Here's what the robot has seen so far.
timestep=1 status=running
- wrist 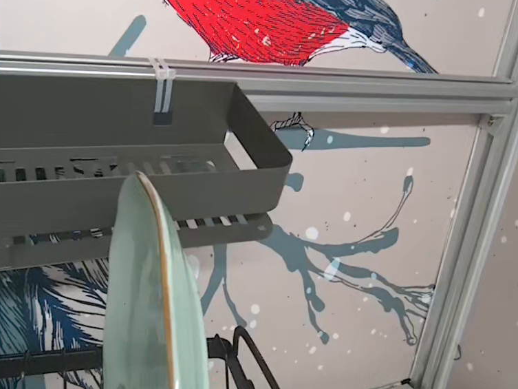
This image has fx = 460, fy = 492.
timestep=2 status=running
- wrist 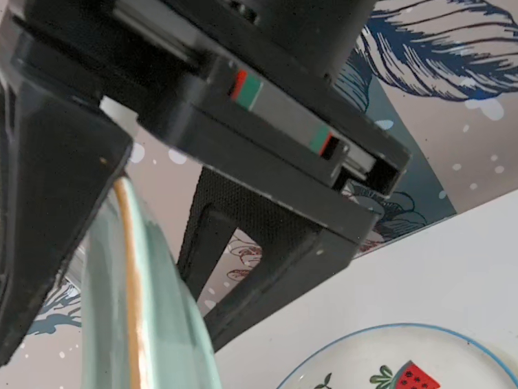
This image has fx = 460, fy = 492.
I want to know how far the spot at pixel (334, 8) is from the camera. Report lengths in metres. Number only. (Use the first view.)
0.513
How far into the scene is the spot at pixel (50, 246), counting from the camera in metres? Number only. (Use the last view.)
0.095
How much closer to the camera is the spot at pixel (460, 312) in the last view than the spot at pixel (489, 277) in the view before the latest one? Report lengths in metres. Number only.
0.285
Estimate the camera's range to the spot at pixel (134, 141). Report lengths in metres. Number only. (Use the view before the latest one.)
0.399
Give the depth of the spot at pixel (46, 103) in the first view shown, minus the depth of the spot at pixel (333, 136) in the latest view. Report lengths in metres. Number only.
0.233
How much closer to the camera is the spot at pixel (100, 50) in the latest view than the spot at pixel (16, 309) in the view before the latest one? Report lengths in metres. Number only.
0.342
